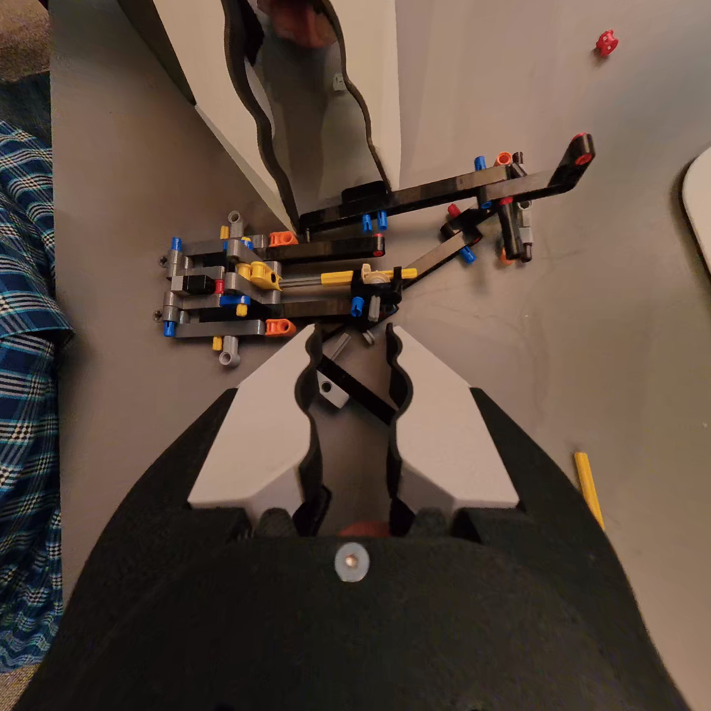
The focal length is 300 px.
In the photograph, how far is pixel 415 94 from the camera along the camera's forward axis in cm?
17.5

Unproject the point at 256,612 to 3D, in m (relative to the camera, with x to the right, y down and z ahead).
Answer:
(-0.014, 0.038, 0.044)

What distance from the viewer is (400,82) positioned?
17.7 centimetres

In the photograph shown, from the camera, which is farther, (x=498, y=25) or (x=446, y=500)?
(x=498, y=25)

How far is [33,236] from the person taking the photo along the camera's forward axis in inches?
7.69

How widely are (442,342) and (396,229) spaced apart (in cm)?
6.8

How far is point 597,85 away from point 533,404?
176 mm

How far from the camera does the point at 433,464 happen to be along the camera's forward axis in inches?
2.76

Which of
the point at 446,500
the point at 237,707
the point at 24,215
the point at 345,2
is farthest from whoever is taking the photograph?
the point at 24,215

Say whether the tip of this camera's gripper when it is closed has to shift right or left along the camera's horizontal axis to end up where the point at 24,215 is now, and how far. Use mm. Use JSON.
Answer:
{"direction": "left", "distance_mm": 221}

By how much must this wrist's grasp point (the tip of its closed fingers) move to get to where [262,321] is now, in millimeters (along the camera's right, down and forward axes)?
(-50, -3, 5)

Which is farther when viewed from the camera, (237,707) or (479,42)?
(479,42)

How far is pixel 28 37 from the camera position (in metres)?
1.193

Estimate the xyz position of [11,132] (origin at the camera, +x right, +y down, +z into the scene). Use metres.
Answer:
(-0.249, -0.162, 0.216)

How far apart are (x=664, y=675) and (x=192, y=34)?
0.207 m

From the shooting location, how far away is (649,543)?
131 millimetres

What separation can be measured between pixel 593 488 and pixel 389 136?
0.588ft

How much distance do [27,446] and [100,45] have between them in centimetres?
27.1

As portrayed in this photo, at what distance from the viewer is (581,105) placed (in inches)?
6.33

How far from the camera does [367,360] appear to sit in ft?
0.518

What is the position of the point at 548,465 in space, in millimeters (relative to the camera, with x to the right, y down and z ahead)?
(46, 26, 70)

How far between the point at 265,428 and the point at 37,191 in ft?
0.886

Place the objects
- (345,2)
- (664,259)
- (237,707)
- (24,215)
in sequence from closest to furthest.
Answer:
(237,707), (345,2), (664,259), (24,215)

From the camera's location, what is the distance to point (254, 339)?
167 millimetres

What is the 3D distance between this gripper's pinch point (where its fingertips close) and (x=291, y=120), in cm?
13.9

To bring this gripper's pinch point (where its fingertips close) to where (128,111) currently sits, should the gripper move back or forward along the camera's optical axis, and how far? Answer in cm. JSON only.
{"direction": "forward", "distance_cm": 4.7}

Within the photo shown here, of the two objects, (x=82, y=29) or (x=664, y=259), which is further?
(x=82, y=29)
